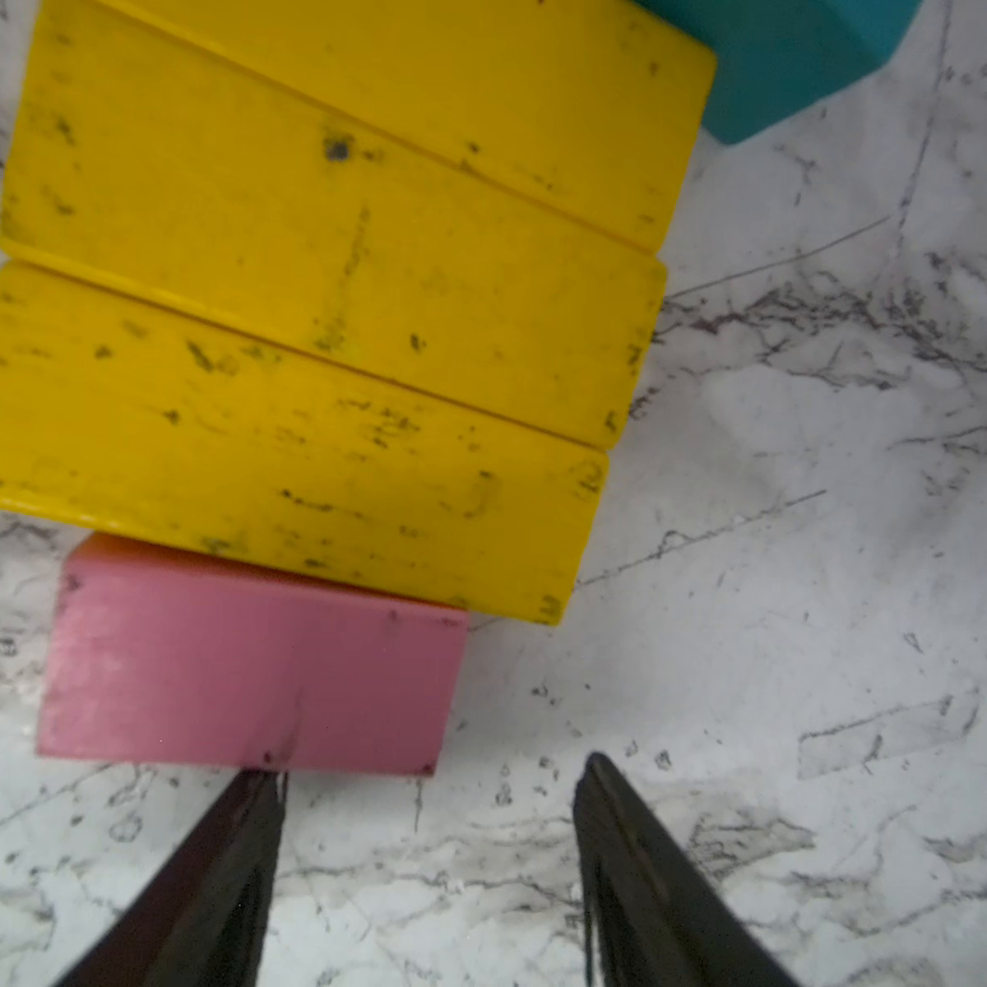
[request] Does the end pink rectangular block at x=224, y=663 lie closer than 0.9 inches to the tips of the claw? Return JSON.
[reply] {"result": false}
